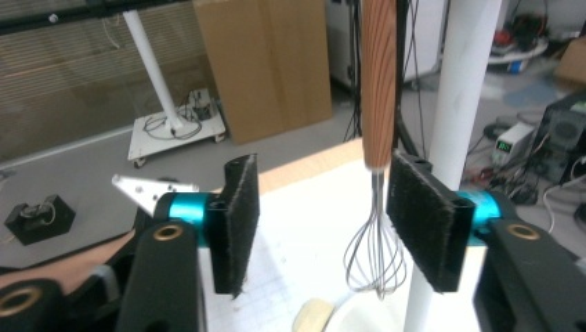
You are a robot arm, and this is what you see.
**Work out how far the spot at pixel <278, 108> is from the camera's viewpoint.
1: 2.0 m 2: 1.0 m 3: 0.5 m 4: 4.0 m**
1

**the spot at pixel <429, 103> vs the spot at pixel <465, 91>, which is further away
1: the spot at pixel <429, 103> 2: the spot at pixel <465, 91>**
1

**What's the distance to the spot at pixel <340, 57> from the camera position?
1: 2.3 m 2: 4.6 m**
1

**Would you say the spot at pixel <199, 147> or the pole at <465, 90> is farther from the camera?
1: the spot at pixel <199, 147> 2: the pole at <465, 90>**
1

